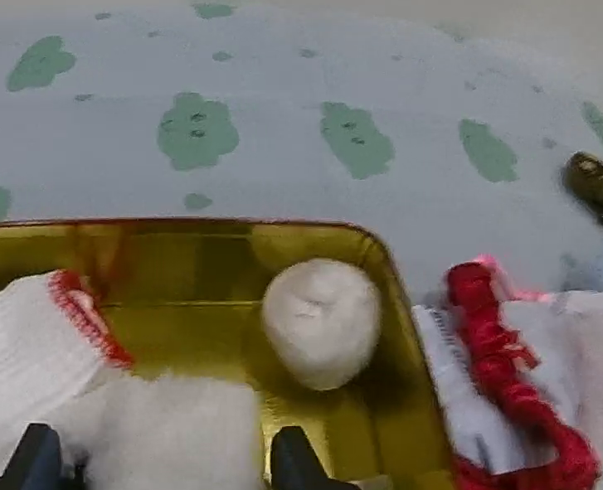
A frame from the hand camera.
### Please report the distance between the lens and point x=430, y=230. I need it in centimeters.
The depth is 25.8 centimeters.

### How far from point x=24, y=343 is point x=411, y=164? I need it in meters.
roughly 0.232 meters

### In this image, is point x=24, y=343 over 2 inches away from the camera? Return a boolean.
True

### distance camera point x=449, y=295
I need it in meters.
0.210 meters or so.

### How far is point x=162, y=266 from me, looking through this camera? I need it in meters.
0.169 meters or so.

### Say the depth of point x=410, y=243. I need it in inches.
Its depth is about 9.8 inches.

